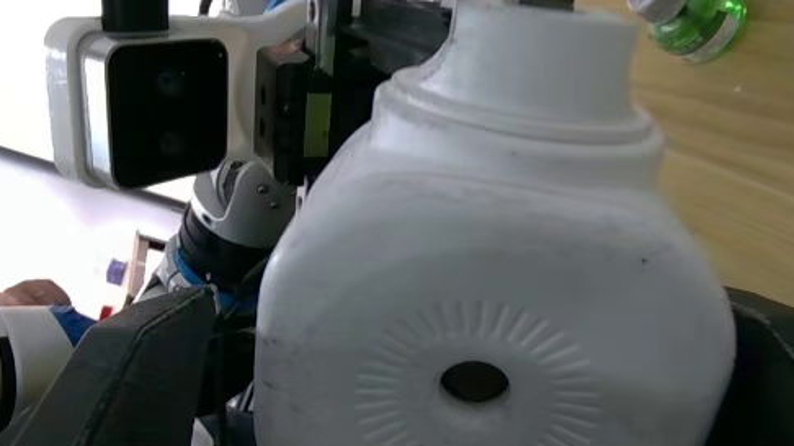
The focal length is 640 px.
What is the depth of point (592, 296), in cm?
7.1
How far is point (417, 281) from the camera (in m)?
0.07
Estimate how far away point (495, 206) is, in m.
0.07
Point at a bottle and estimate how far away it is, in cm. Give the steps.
Location: (695, 15)
Endpoints: (629, 5), (740, 26)
Span in pixels = sqrt((740 - 629)**2 + (26 - 5)**2) = 113 px
Physical span ~ 6.1 cm
Depth = focal length * physical span / span in pixels = 640 * 6.1 / 113 = 34.5 cm
